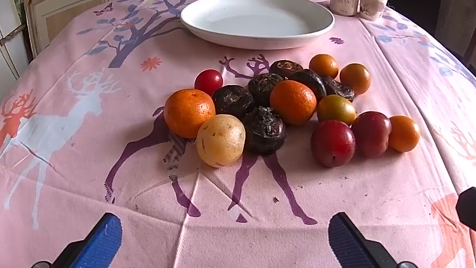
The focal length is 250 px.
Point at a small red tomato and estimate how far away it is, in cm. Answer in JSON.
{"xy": [208, 81], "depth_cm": 25.9}
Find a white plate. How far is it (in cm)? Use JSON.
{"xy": [244, 20], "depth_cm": 41.5}
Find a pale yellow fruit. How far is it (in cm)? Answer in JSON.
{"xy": [222, 135], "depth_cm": 19.0}
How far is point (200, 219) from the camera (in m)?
0.179
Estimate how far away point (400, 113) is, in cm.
24.4
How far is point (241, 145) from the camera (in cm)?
19.7
